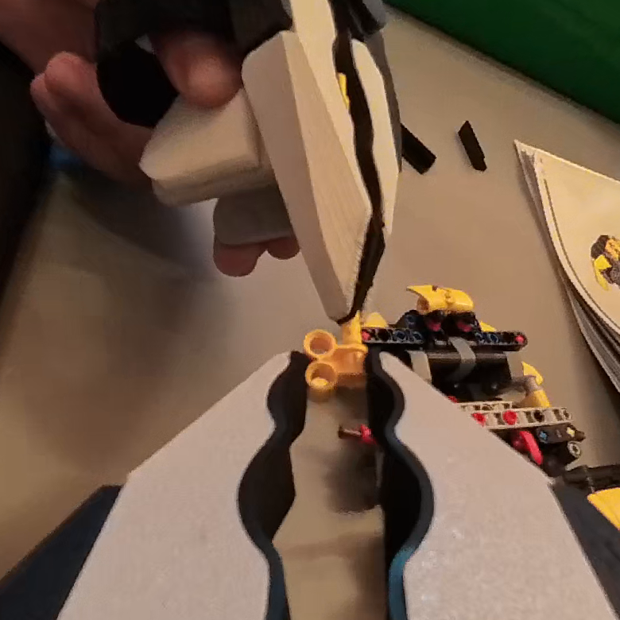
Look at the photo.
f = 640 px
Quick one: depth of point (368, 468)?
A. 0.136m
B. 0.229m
B
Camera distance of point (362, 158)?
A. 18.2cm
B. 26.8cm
A
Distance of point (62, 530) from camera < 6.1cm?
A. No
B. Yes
A
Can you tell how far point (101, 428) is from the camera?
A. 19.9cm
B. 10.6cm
A
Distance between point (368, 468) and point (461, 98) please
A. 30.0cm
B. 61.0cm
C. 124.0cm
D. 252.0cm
A
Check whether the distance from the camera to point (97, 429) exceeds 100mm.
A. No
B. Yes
B
